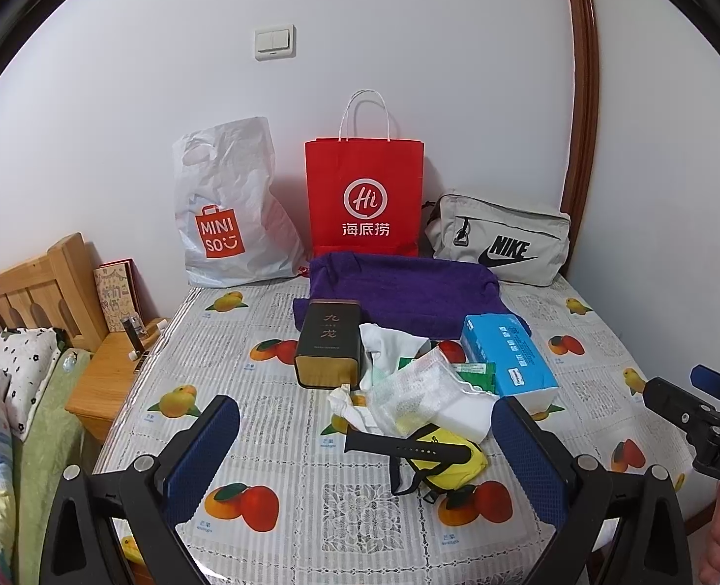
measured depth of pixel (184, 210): 48.7 cm
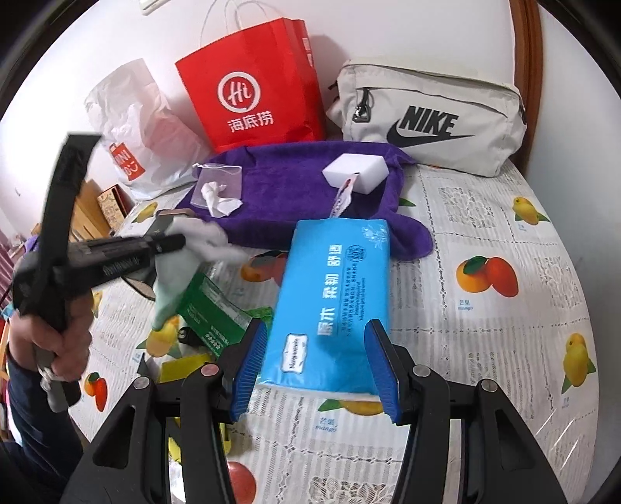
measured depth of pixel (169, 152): 38.0 cm
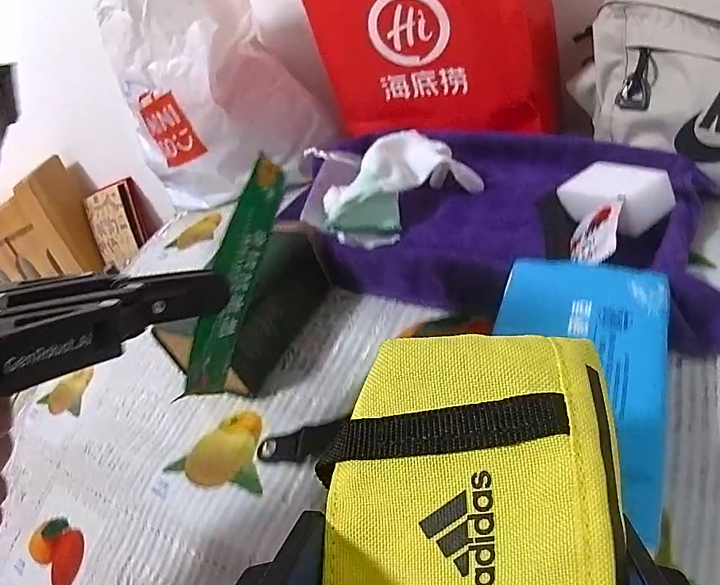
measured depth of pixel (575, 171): 41.4 cm
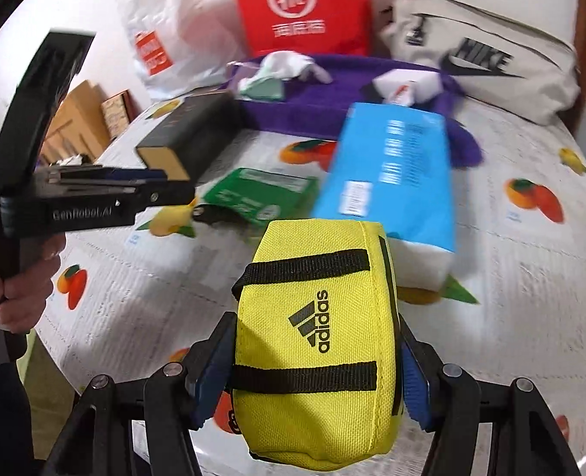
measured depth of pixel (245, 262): 21.2 cm
